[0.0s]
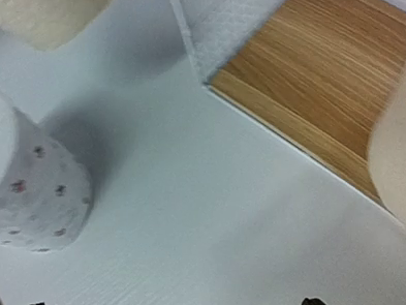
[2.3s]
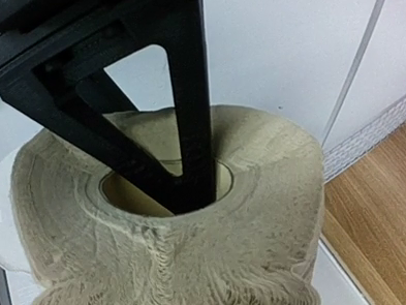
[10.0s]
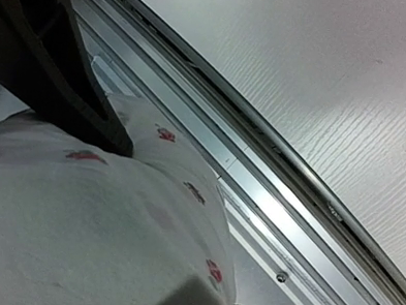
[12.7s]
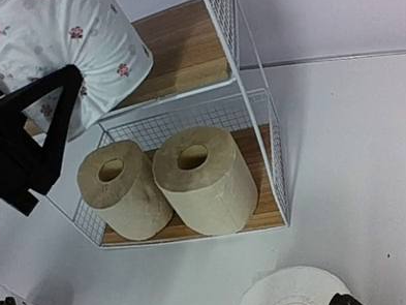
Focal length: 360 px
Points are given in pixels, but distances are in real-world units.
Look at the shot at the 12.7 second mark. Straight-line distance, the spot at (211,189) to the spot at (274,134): 6.8 in.
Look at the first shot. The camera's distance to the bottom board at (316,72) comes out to 11.6 in.
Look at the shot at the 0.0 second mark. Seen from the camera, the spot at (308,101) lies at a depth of 11.2 in.
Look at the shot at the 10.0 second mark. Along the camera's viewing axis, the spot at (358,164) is 11.2 in out.
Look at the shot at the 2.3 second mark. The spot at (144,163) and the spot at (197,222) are 1.2 in apart.
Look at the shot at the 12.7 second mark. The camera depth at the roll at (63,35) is 8.4 in.
